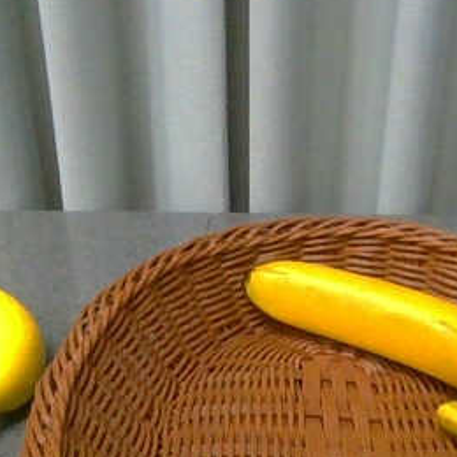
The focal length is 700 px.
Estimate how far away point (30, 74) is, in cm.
61.3
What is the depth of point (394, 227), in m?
0.419
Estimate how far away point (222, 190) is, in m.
0.629
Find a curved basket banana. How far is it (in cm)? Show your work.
Location: (435, 334)
Endpoints: (393, 359), (423, 292)
Size in pixels = √((423 - 393)² + (359 - 292)²) = 73 px
Physical size ≈ 4.0 cm
Depth = focal length · physical size / size in pixels = 700 · 4.0 / 73 = 38.4 cm
